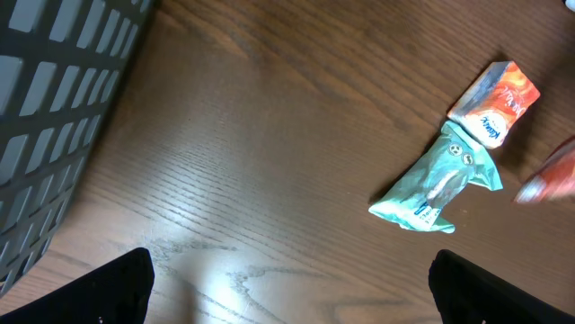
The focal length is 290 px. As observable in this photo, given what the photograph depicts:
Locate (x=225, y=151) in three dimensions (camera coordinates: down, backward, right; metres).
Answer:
(-0.011, -0.288, -0.064)

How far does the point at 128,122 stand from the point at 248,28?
0.142 metres

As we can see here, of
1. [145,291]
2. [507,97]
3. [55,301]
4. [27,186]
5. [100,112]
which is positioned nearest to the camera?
[55,301]

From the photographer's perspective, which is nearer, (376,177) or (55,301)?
(55,301)

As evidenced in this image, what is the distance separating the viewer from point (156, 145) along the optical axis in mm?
279

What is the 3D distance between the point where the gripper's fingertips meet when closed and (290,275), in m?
0.248

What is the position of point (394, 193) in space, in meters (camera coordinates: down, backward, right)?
(0.032, -0.298, 0.107)

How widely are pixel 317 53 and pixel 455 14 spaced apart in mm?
146

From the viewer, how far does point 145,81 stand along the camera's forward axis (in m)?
0.266

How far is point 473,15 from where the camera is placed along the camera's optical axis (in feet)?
0.958

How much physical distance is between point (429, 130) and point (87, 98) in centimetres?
31.6

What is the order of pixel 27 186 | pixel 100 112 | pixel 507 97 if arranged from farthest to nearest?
pixel 507 97
pixel 100 112
pixel 27 186

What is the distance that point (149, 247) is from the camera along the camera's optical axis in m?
0.298

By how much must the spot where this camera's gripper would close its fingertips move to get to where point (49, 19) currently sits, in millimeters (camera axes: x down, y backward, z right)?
(-104, -46, -116)

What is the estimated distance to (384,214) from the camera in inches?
11.99

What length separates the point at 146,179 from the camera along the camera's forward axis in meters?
0.284

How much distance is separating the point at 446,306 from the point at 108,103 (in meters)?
0.289

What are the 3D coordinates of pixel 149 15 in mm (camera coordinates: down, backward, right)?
(-130, -256, -124)

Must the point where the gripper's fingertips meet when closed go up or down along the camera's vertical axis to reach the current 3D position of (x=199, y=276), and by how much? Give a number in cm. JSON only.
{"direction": "down", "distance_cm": 8.8}

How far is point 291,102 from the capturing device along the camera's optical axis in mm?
287

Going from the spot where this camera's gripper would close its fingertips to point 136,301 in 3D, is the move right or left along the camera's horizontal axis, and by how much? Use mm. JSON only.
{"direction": "left", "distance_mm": 47}

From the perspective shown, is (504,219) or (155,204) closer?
(155,204)

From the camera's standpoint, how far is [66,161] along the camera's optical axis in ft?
0.738

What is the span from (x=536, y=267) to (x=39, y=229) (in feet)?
1.766

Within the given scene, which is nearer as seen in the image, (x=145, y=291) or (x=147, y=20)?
(x=145, y=291)

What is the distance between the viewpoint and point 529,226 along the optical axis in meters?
0.353

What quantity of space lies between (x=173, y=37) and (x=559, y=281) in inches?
21.26
